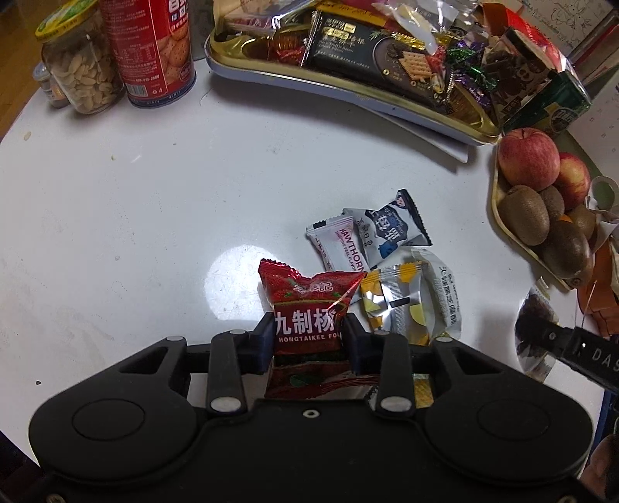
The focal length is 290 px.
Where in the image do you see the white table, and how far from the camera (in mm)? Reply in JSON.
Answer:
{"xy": [135, 213], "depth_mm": 195}

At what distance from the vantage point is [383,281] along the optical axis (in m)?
0.199

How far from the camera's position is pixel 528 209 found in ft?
0.732

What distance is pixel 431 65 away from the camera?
0.655ft

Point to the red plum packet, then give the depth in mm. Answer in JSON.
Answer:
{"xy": [308, 310], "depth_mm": 139}

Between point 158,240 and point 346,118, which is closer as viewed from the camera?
point 158,240

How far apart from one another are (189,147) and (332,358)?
7.85 inches

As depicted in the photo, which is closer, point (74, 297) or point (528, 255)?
point (74, 297)

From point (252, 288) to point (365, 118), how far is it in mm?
197

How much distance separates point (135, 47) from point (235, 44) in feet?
0.278

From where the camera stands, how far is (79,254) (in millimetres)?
175

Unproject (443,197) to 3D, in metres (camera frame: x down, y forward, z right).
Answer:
(-0.053, 0.255, 0.126)

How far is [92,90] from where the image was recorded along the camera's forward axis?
0.180 metres

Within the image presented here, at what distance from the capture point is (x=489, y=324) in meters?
0.229

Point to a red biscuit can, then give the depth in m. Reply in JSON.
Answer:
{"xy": [153, 50], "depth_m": 0.163}

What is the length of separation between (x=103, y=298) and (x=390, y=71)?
0.287 m

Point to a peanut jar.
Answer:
[79,74]

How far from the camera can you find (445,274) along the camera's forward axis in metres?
0.206

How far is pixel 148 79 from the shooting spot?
188 millimetres

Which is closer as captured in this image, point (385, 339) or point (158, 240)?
point (385, 339)

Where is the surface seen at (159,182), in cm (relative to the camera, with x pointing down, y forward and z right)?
(-5.6, 20.5, -12.4)

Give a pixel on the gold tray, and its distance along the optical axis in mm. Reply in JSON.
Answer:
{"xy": [348, 89], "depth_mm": 209}
